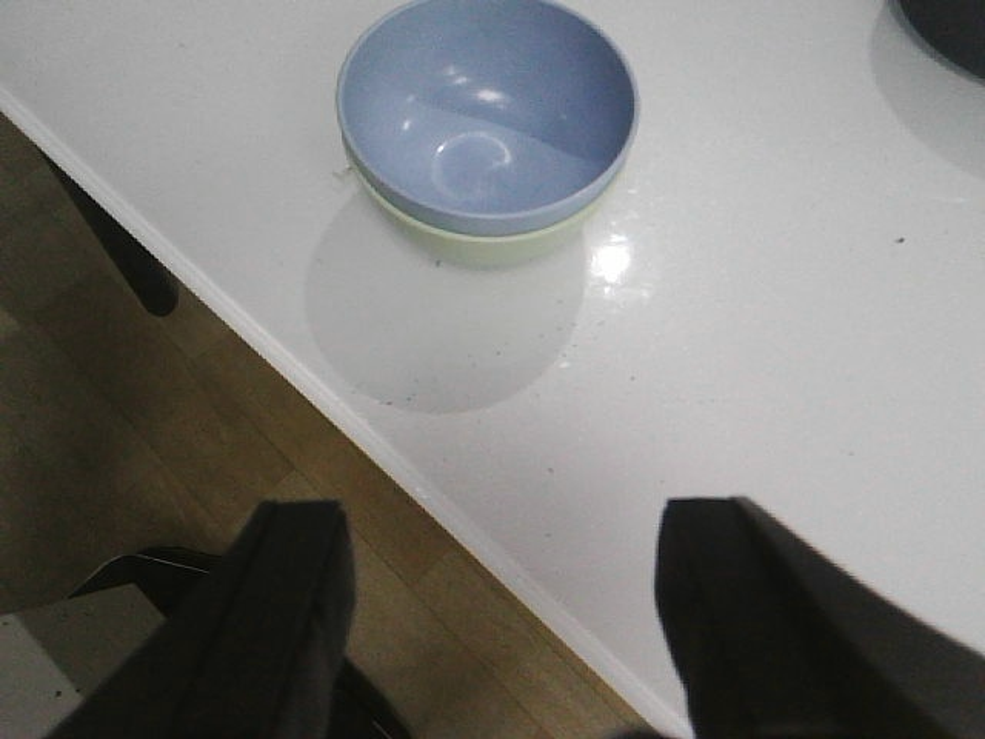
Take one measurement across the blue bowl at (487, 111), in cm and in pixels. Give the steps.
Physical size ≈ 13.2 cm
Edges: (339, 118), (636, 118)
Apparent size = 636 - 339 = 297 px
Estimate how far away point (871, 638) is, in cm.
7.7
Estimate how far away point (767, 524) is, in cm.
10.0
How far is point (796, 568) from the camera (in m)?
0.089
